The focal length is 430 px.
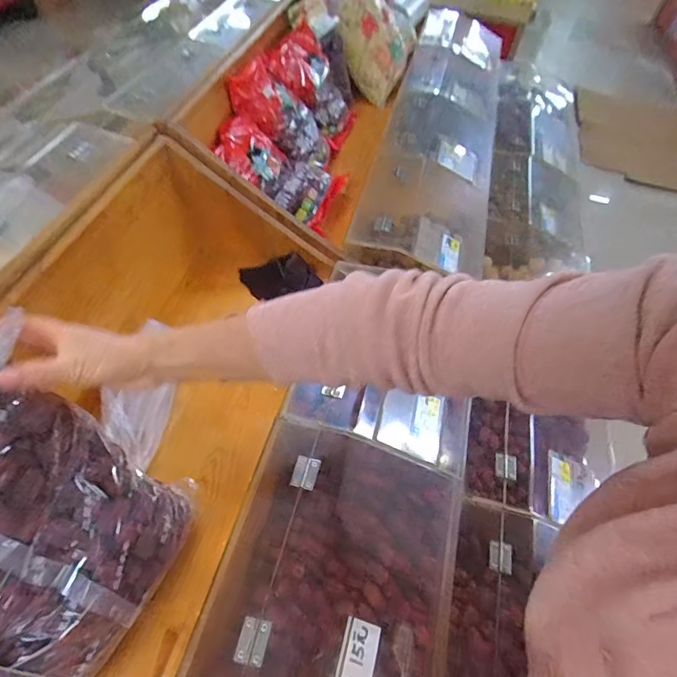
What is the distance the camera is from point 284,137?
87.7 cm

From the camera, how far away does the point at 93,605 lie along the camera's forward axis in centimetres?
37.7

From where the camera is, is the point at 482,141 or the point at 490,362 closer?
the point at 490,362

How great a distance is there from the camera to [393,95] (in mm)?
1090

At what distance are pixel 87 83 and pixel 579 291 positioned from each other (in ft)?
4.597

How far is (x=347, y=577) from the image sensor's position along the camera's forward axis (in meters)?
0.552

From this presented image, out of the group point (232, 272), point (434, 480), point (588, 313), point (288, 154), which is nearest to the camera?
point (588, 313)

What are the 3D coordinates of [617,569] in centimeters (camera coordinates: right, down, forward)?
(14.6, 12.1, 22.6)

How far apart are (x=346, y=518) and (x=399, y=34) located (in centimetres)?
123.6

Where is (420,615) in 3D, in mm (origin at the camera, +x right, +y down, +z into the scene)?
(100, 337, 524)

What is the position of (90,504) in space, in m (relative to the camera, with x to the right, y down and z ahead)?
(-0.223, 0.149, 0.387)

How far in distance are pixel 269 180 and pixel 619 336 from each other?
67.7cm

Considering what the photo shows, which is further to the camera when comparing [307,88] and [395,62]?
[395,62]

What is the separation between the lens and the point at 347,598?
53.8cm

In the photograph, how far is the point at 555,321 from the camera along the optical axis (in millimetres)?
251

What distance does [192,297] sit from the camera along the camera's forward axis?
0.738 meters

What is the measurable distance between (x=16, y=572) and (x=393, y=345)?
1.118 ft

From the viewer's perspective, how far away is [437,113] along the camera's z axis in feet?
3.556

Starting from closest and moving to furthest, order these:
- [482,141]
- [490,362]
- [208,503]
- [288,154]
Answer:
[490,362] → [208,503] → [288,154] → [482,141]

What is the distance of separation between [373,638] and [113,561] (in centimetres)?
26.9

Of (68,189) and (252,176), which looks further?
(252,176)

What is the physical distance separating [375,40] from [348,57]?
93mm

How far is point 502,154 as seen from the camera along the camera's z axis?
1.222m
